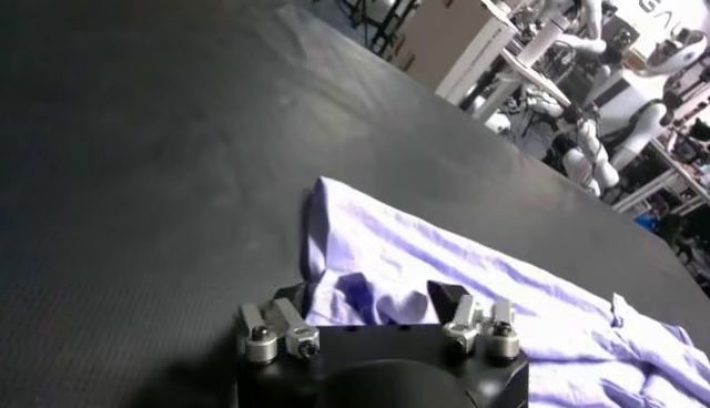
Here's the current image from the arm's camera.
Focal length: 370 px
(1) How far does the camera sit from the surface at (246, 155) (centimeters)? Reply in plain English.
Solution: The camera sees the surface at (246, 155) at a depth of 27.8 centimeters.
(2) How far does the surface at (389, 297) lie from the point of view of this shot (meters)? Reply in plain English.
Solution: Seen from the camera, the surface at (389, 297) lies at a depth of 0.251 meters.
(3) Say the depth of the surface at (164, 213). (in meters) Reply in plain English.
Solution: The camera is separated from the surface at (164, 213) by 0.210 meters.
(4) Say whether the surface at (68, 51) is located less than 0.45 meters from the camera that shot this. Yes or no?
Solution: Yes.
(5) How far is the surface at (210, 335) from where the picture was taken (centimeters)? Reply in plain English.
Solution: The surface at (210, 335) is at a depth of 18.1 centimeters.
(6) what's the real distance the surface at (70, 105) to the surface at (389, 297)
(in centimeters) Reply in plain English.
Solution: distance from the surface at (70, 105) to the surface at (389, 297) is roughly 23.6 centimeters
